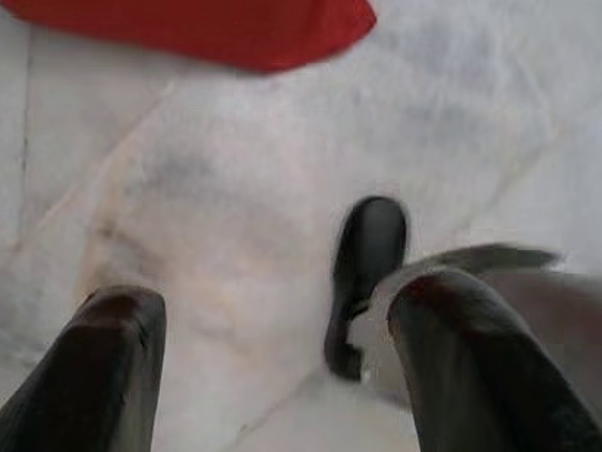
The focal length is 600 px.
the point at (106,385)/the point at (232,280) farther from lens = point at (232,280)
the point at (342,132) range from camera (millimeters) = 615
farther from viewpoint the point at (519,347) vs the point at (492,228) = point at (492,228)
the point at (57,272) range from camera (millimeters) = 601
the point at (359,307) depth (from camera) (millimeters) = 615
